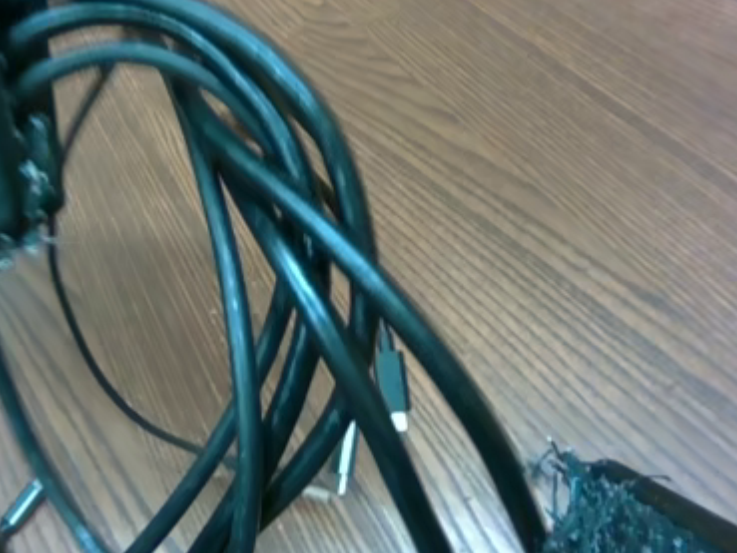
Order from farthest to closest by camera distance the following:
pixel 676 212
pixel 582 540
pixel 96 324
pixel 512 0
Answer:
1. pixel 512 0
2. pixel 676 212
3. pixel 96 324
4. pixel 582 540

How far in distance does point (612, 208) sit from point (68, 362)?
0.340m

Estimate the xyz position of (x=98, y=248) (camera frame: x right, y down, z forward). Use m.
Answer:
(-0.183, -0.019, 0.418)

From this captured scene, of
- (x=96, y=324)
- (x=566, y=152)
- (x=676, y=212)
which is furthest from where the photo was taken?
(x=566, y=152)

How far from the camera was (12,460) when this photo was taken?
1.108 feet

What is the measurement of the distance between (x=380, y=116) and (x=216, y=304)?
0.185m

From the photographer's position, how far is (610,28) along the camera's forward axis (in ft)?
1.660

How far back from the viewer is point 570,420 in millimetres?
342

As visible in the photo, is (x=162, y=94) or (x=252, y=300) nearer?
(x=252, y=300)

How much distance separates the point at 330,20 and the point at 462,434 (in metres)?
0.363

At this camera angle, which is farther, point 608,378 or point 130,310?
point 130,310

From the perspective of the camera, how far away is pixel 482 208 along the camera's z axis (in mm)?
418

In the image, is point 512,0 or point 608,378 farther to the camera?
point 512,0

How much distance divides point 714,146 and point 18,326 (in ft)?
1.480

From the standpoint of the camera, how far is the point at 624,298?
1.243ft

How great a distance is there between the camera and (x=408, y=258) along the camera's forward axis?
0.401 meters

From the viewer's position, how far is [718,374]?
35.3cm

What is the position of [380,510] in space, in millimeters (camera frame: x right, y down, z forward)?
(4, 112, 320)

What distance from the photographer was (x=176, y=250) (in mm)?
413

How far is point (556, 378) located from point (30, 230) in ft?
0.982

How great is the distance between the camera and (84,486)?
329mm

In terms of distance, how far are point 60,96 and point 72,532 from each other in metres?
0.359

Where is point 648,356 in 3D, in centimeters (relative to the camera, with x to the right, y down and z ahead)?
(14.1, 4.1, 36.0)
